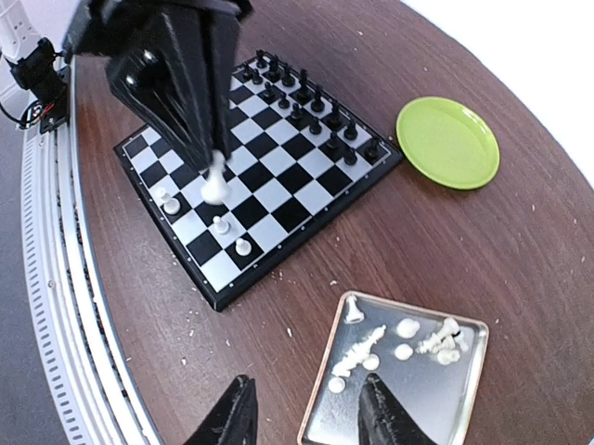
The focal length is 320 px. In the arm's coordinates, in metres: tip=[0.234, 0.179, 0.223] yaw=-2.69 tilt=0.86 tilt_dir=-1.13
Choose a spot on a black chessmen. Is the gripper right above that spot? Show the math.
Black chessmen: at (318, 105)
Going straight down, the gripper lands at: (306, 369)
Error right in the image ≈ 0.023 m
Error up in the image ≈ 0.312 m
Image right, in the arm's axes = (cos(yaw), sin(yaw)) = (cos(-2.69), sin(-2.69)) = (-0.900, -0.436)
Image up, in the arm's axes = (-sin(yaw), cos(yaw)) = (0.436, -0.900)
Move = error right × image right + error up × image up = 0.023 × (-0.900, -0.436) + 0.312 × (0.436, -0.900) = (0.115, -0.291) m
Target = tip + move = (0.234, 0.179) + (0.115, -0.291) = (0.349, -0.112) m
Length of the move = √(0.115² + (-0.291)²) = 0.313 m
Lined up (within 0.02 m)? 0.313 ≥ 0.02, so no
